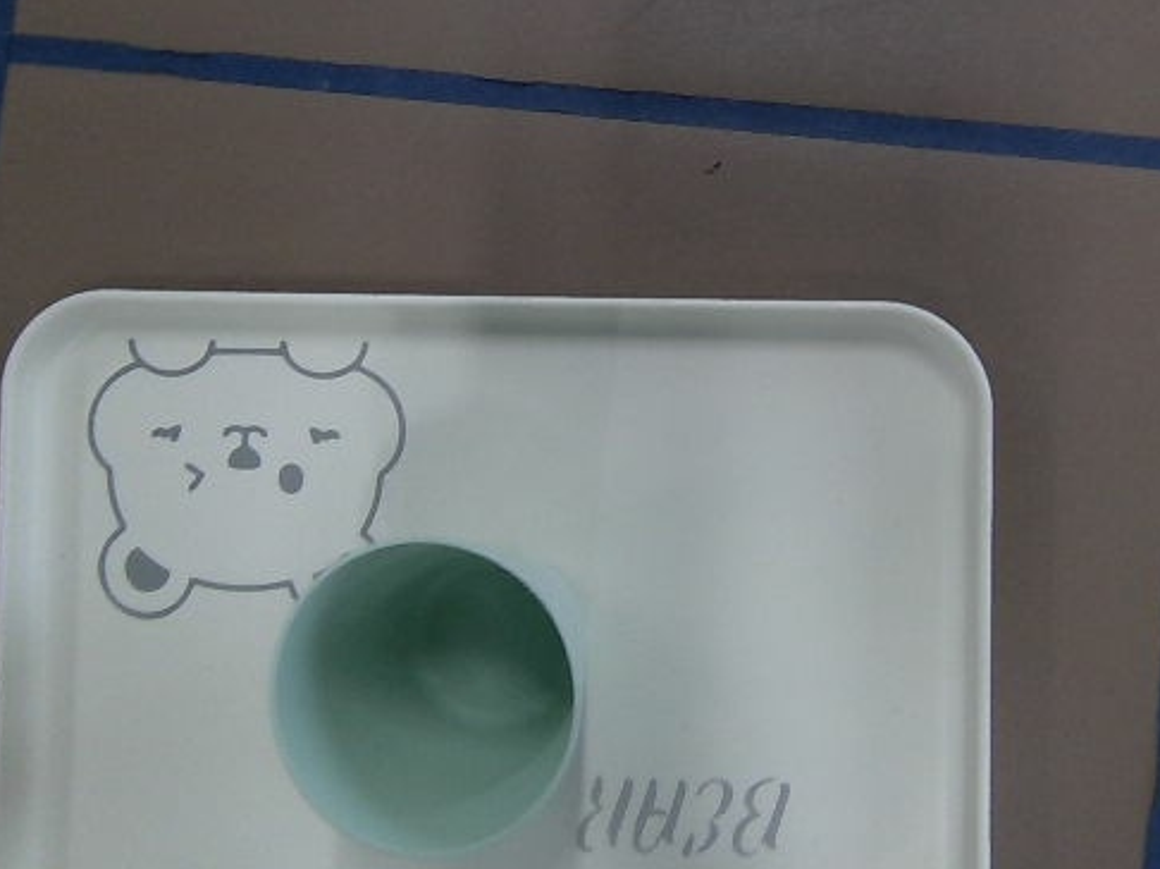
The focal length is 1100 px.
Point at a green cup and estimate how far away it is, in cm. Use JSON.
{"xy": [428, 700], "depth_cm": 33.7}
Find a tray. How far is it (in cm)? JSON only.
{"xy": [748, 478], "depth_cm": 34.4}
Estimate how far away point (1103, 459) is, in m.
0.340
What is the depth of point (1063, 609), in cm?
33.9
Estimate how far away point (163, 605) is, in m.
0.350
